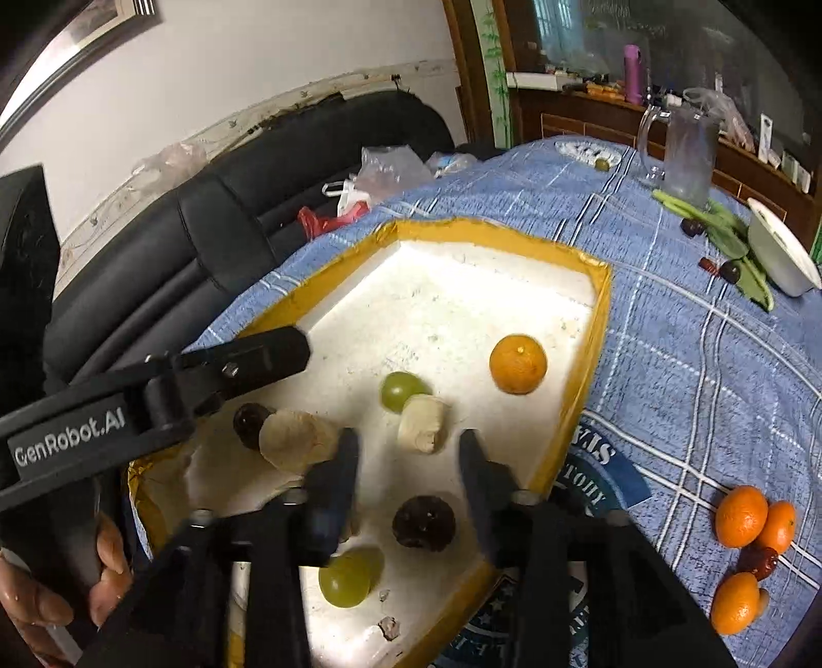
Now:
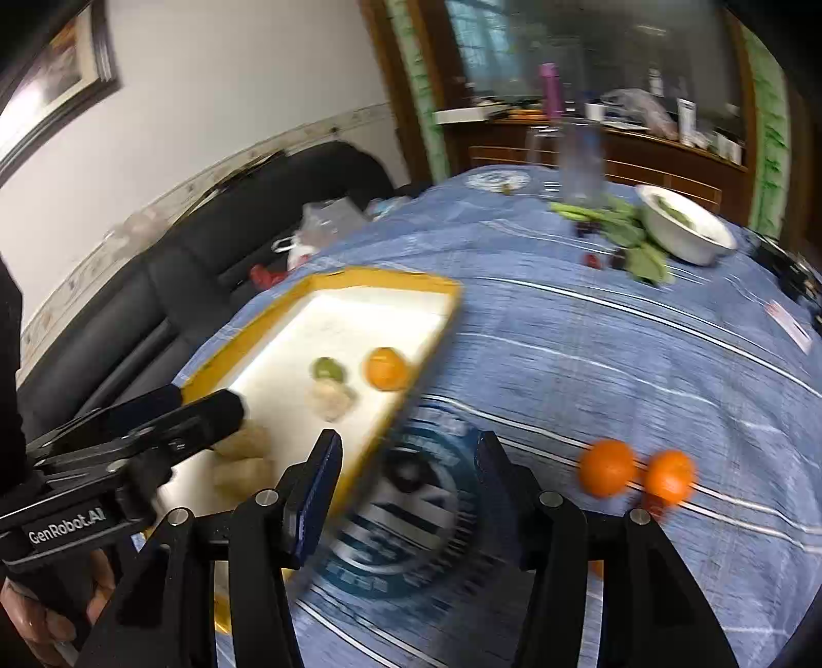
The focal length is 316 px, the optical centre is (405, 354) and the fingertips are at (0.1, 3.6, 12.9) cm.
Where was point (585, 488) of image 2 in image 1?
[720, 537]
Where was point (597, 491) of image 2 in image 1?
[731, 541]
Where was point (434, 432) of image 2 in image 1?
[577, 458]
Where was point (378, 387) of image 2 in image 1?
[509, 387]
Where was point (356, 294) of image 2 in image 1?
[457, 253]
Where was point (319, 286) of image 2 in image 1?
[406, 236]
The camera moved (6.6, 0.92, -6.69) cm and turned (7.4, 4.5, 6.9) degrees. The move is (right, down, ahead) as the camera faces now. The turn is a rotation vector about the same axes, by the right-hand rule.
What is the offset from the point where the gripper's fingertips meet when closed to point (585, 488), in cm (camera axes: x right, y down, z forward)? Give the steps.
Same point in image 1: (720, 537)
Lens distortion: too large to triangulate
Estimated depth ≈ 14.5 cm
Right of the camera ≈ 10.1 cm
Down from the camera ≈ 7.6 cm
From the fingertips = (right, down, depth) − fingertips = (10.1, 7.6, 14.5) − (0.1, 3.6, 12.9) = (10.0, 4.0, 1.6) cm
Between the fingers? no
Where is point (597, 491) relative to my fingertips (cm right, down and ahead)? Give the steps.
Same point in image 1: (731, 541)
Lens distortion: too large to triangulate
Estimated depth ≈ 13.6 cm
Right of the camera ≈ 10.4 cm
Down from the camera ≈ 7.4 cm
From the fingertips = (right, down, depth) − fingertips = (10.4, 7.4, 13.6) − (0.1, 3.6, 12.9) = (10.3, 3.8, 0.7) cm
Between the fingers? no
